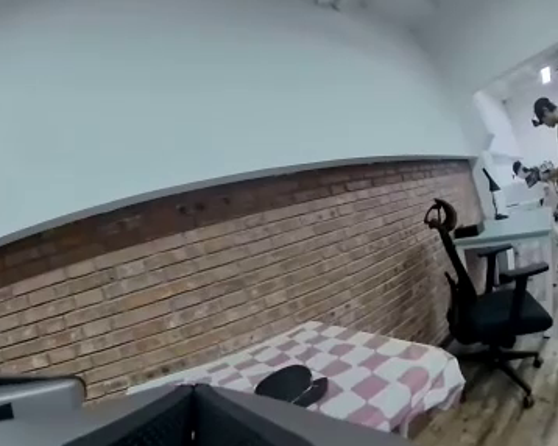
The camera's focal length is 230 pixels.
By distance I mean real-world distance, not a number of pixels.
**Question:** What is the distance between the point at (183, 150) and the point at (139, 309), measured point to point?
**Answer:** about 610 mm

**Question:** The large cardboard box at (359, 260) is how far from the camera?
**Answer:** not found

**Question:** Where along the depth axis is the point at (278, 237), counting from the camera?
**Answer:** about 1068 mm

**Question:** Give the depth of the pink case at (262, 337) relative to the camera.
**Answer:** pink case not found

